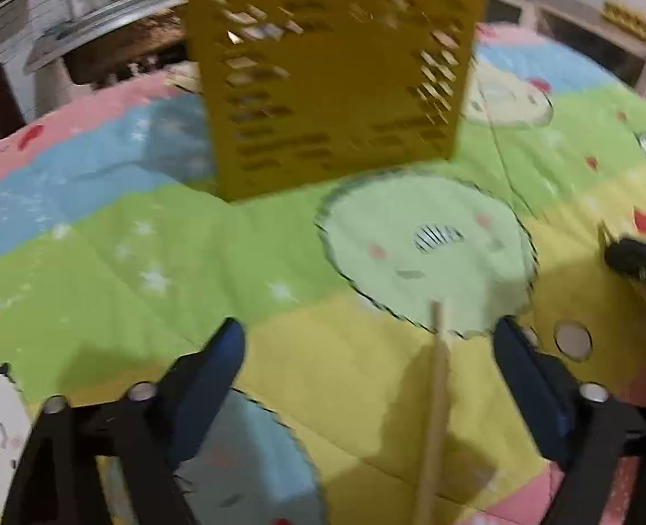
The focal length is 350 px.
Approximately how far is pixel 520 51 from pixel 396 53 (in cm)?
31.1

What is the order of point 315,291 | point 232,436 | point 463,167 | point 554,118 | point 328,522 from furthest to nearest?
1. point 554,118
2. point 463,167
3. point 315,291
4. point 232,436
5. point 328,522

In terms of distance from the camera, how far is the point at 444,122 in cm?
19.3

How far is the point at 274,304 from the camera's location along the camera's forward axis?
15.7 cm

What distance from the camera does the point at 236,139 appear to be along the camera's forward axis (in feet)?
0.555

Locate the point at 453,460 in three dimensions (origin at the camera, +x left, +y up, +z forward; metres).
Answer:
(-0.048, -0.079, 0.114)

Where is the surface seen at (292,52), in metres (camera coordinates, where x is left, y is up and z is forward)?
(0.016, 0.095, 0.139)

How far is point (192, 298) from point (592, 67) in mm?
503

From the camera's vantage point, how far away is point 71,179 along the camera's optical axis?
0.215m

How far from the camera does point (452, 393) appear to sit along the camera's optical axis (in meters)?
0.130

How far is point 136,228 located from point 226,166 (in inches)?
2.66

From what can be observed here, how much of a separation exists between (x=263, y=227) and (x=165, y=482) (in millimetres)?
147

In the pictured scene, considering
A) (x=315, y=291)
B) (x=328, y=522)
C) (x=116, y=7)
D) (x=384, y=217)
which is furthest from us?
(x=116, y=7)

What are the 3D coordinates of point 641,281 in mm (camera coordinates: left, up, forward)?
(-185, -18, 142)

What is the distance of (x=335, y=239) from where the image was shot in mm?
176

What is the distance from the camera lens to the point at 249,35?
0.127 metres

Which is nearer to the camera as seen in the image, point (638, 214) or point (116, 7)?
point (638, 214)

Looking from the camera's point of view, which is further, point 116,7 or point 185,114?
point 116,7

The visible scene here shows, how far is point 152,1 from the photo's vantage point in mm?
680

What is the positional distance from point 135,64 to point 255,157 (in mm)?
1072

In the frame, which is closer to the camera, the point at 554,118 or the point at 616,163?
the point at 616,163

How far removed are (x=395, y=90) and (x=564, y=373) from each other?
0.158 meters

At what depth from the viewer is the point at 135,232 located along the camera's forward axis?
7.29 inches
